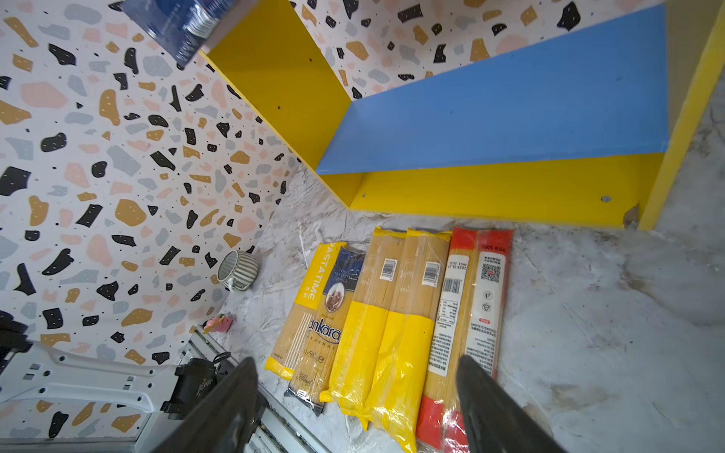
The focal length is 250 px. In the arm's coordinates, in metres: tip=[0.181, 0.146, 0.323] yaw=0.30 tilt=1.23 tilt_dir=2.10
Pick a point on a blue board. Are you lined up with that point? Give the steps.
Blue board: pixel (510, 102)
Where the gripper would land if lowered vertically: (499, 423)
Error right in the picture: about 0.146 m
Error up in the picture: about 0.312 m
Picture right, in the arm's axes = (cos(yaw), sin(yaw)) = (cos(0.30), sin(0.30)) = (0.955, 0.296)
Picture up, in the arm's axes = (-sin(yaw), cos(yaw)) = (-0.296, 0.955)
Move = error right * picture right + error up * picture up = 0.146 * (0.955, 0.296) + 0.312 * (-0.296, 0.955) = (0.047, 0.341) m
Target = tip + move = (0.181, 0.146) + (0.047, 0.341) = (0.228, 0.487) m
Distance to move = sqrt(0.047^2 + 0.341^2) = 0.344 m
Lined up (within 0.02 m)? 0.344 >= 0.02, so no
